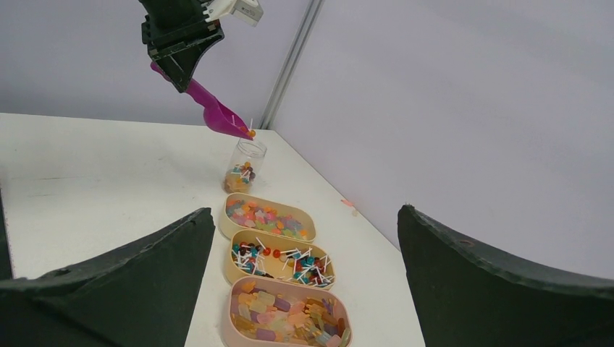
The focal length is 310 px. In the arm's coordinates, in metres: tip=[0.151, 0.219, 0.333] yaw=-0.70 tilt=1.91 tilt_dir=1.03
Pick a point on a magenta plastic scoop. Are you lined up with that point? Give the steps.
Magenta plastic scoop: pixel (222, 121)
Going straight down, the gripper lands: below the image
Offset right in the image ≈ -0.097 m
Offset up in the image ≈ 0.394 m
Image right, in the arm's axes = (cos(yaw), sin(yaw)) = (cos(-0.70), sin(-0.70)) = (0.765, -0.644)
Image up, in the arm's axes = (-sin(yaw), cos(yaw)) = (0.644, 0.765)
Move = offset right × image right + offset up × image up = -0.097 × (0.765, -0.644) + 0.394 × (0.644, 0.765) = (0.180, 0.364) m
Target = tip + move = (0.151, 0.219) + (0.180, 0.364) = (0.331, 0.583) m
Length of the move = √(0.180² + 0.364²) = 0.406 m
Lined up (within 0.02 m)? 0.406 ≥ 0.02, so no
